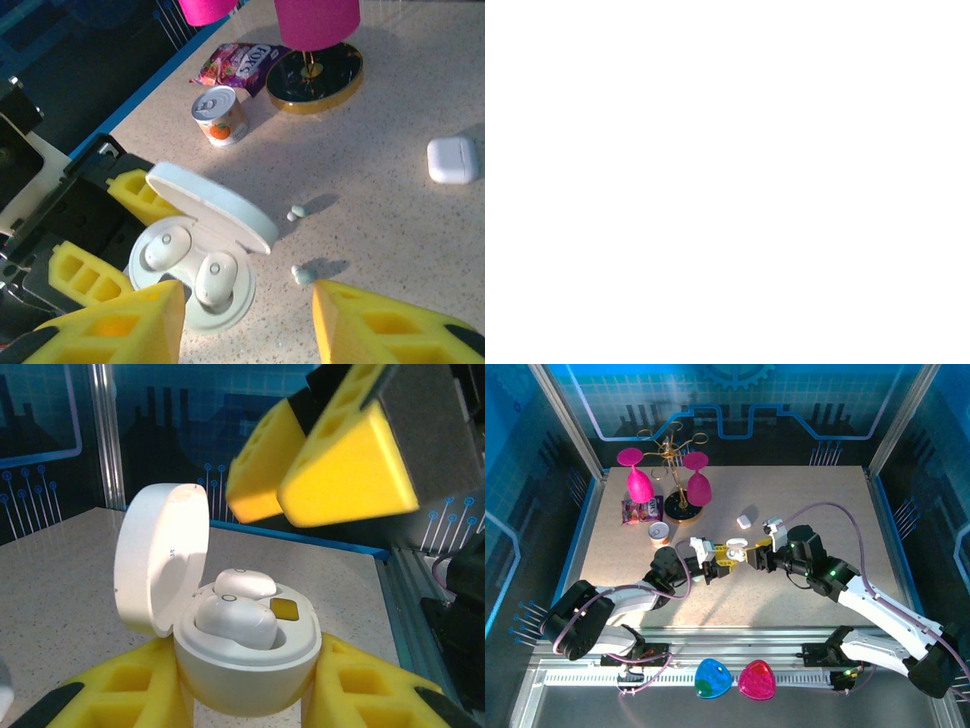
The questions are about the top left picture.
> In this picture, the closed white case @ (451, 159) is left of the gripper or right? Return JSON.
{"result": "right"}
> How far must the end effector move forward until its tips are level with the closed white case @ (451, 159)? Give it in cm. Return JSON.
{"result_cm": 22.6}
